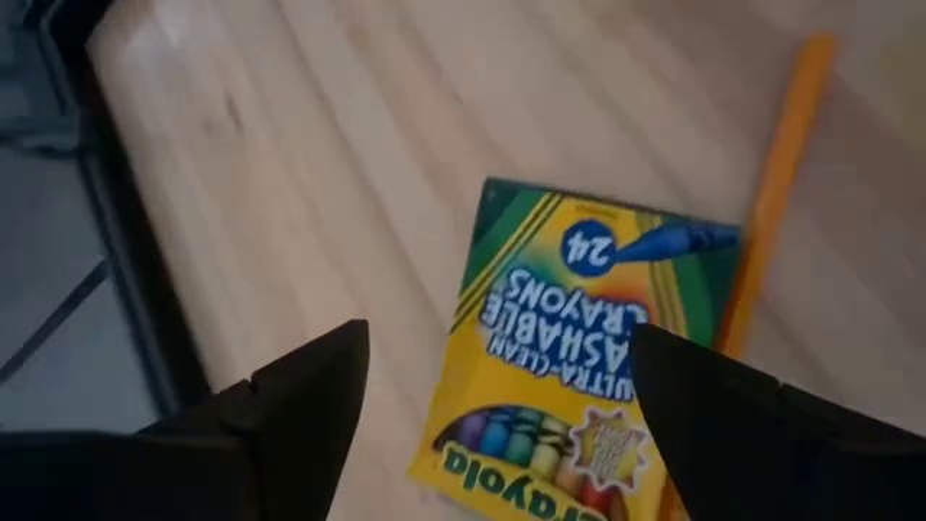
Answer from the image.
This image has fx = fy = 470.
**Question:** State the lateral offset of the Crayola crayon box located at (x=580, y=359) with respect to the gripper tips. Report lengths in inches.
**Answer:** Right: 0.7 in.

